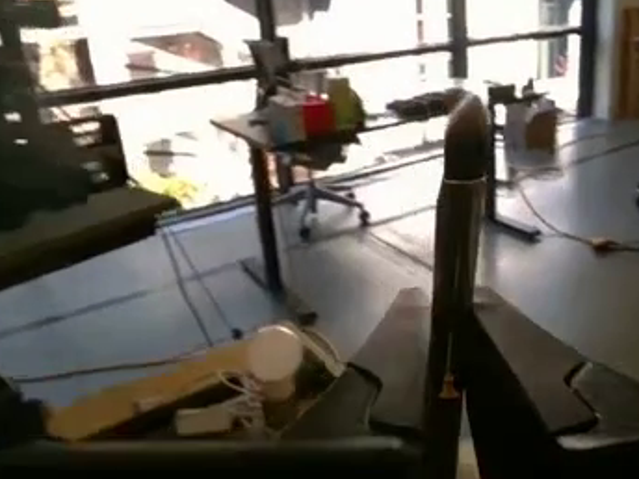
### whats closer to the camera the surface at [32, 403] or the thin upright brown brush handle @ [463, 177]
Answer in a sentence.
Comparing how far the surface at [32, 403] and the thin upright brown brush handle @ [463, 177] are from the camera, the nearer is the thin upright brown brush handle @ [463, 177].

